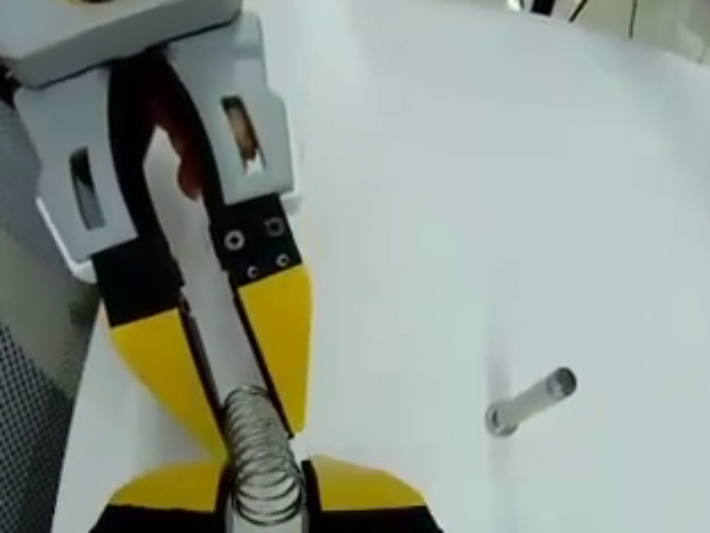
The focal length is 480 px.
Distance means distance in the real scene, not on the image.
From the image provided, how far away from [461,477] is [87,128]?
202mm

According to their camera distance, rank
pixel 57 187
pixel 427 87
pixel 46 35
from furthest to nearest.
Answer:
pixel 427 87 > pixel 57 187 > pixel 46 35

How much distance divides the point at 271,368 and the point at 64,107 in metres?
0.102

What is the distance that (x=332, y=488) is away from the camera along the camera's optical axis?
0.310ft

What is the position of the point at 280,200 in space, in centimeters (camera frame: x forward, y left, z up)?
(13.6, 2.1, 1.9)

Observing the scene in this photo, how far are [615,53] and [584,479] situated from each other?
42.3 centimetres

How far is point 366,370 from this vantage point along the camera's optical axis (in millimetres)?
219

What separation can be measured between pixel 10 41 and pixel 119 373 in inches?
6.17

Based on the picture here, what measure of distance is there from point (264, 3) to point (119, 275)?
352 mm

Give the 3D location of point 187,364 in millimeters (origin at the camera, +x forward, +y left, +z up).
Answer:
(127, 46, -28)

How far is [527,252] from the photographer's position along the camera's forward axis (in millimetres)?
268

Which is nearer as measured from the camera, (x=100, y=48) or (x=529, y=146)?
(x=100, y=48)

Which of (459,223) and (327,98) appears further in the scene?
(327,98)

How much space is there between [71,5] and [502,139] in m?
0.283

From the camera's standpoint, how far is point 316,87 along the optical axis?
1.053 ft

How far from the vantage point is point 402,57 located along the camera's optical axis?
1.159ft

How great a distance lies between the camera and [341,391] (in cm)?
21.3

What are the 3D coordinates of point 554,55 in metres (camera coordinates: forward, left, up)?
(0.392, -0.196, 0.189)

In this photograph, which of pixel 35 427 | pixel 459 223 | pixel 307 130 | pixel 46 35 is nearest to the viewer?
pixel 46 35

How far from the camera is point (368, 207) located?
0.269m

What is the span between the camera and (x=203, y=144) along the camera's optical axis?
13.4cm

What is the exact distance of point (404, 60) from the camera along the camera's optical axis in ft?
1.155

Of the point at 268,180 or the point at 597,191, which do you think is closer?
the point at 268,180
